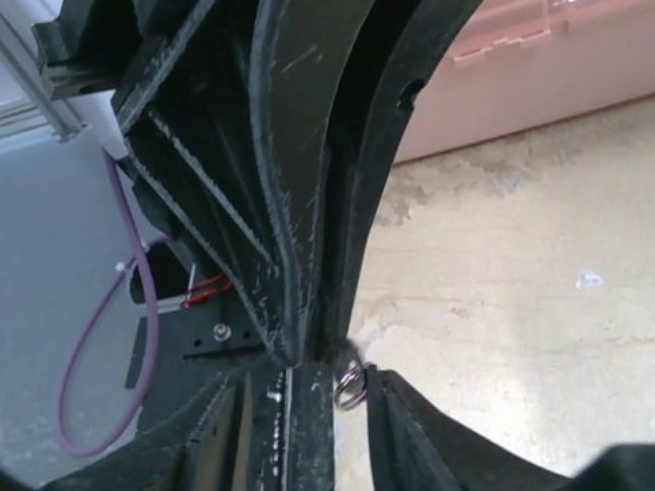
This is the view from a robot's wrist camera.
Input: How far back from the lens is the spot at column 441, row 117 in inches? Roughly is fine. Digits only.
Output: 18
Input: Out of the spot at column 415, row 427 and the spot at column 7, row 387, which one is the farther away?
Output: spot at column 7, row 387
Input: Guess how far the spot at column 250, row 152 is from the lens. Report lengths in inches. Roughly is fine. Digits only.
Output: 5
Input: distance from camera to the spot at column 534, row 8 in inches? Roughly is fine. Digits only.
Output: 16
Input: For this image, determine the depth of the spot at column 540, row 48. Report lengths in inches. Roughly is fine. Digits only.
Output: 17
